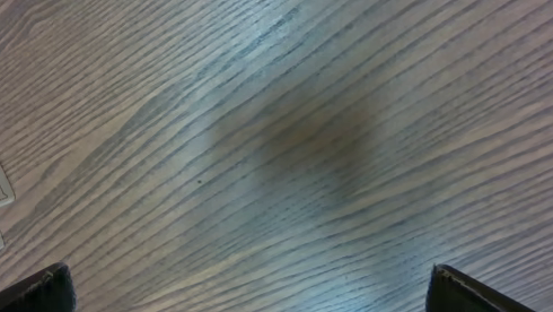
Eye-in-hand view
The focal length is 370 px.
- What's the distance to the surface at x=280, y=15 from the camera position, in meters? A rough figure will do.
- From the lens, the surface at x=280, y=15 is about 0.22 meters away.
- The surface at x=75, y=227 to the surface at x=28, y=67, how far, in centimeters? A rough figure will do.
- The vector from the surface at x=75, y=227 to the surface at x=28, y=67 has a length of 12 centimeters.
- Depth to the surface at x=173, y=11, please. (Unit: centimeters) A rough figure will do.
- The depth of the surface at x=173, y=11 is 22 centimeters.
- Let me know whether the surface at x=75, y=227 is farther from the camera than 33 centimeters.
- Nope.
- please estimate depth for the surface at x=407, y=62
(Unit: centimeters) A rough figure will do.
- Measured from the camera, the surface at x=407, y=62 is 22 centimeters away.
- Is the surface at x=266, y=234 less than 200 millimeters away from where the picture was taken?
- Nope.
